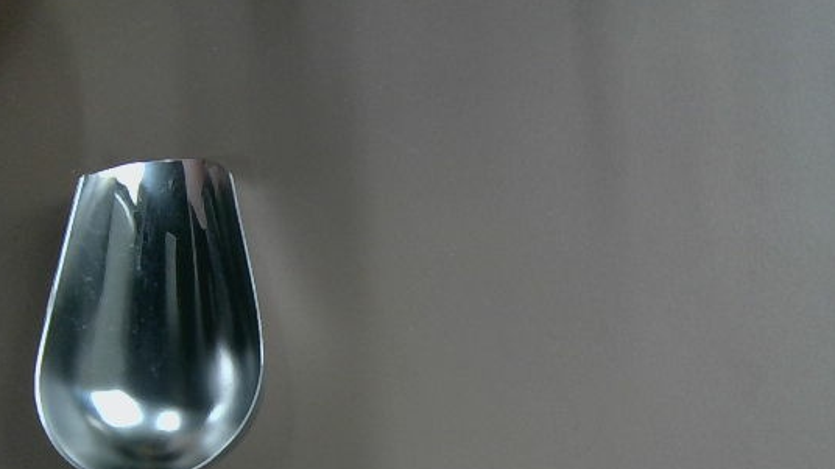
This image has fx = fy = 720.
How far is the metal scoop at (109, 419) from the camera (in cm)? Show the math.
Real span ≈ 8.2 cm
Opposite edges: (37, 403), (230, 446)
Span in pixels = √((230 − 37)² + (446 − 403)²) = 198 px
Distance = focal length × real span / span in pixels = 720 × 8.2 / 198 = 29.8 cm
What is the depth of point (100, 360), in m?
0.31
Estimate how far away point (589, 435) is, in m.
0.34
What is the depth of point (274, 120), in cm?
34.2
